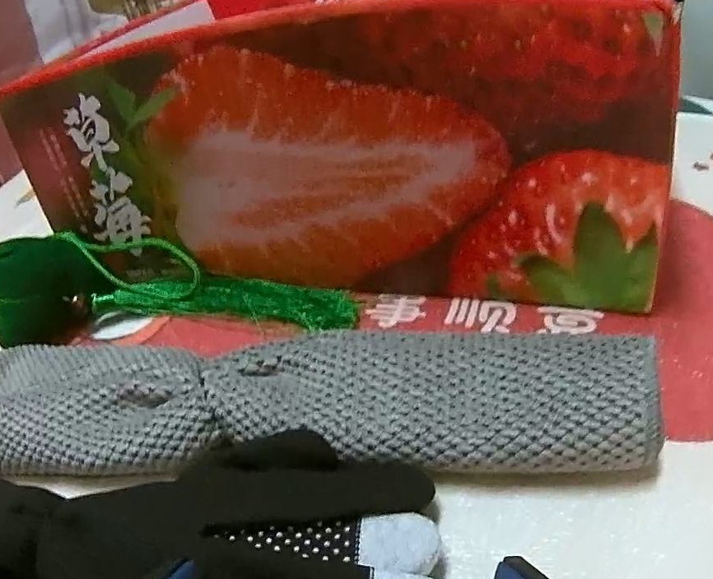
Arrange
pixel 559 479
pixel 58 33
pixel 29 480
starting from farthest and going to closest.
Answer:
pixel 58 33 → pixel 29 480 → pixel 559 479

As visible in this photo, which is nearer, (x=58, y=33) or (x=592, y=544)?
(x=592, y=544)

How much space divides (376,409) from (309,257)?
4.08 inches

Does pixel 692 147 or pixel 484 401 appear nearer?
pixel 484 401

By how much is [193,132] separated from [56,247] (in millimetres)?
100

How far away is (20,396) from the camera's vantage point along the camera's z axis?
0.222 m

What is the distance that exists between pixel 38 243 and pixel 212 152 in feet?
0.352

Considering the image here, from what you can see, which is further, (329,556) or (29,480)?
(29,480)

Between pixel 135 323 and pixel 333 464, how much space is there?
0.157m

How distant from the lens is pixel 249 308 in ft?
0.913

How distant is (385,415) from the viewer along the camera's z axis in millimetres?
183

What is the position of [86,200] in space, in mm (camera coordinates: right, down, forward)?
(-136, -51, 292)

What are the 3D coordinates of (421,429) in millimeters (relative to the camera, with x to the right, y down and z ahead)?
(19, 41, 179)

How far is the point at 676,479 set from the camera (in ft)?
0.552

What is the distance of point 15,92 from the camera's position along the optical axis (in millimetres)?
261

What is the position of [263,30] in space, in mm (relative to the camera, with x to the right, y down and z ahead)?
(-33, -98, 213)

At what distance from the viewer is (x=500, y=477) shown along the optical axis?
0.181 m

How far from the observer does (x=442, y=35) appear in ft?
0.641

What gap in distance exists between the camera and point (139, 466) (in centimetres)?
19.9

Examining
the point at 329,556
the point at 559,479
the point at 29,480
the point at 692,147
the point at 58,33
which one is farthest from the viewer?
the point at 58,33

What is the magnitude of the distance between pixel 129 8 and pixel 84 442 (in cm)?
68.1

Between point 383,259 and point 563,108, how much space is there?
10.1cm

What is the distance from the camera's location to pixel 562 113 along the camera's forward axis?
198 millimetres
